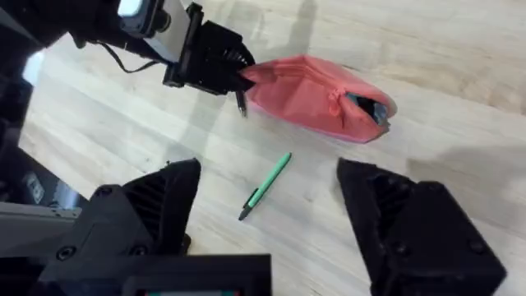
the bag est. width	4 in.
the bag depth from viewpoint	16 in.
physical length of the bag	8 in.
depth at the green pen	20 in.
